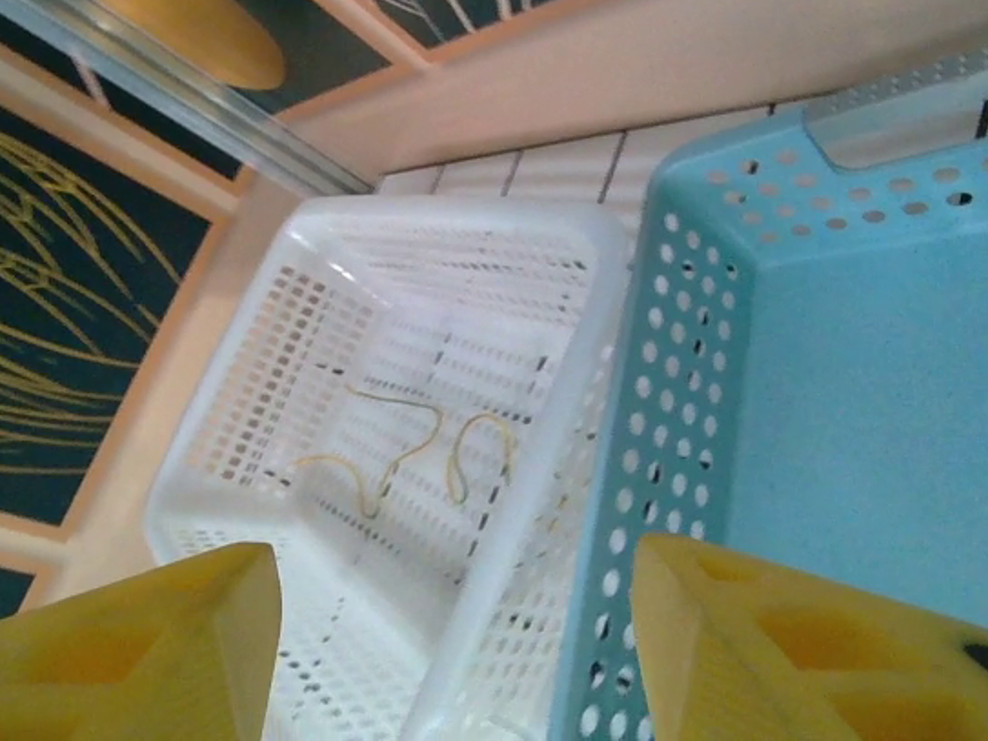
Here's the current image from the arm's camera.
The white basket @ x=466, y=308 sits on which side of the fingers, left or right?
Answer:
right
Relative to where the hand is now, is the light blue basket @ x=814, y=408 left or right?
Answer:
right
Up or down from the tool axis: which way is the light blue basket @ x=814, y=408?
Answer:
down
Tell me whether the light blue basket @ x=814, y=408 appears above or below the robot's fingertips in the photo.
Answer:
above
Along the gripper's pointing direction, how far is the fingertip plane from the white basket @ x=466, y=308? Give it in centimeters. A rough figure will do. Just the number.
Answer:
37
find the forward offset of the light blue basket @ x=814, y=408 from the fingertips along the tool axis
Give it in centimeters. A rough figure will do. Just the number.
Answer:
18
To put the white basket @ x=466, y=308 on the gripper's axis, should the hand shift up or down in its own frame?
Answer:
down
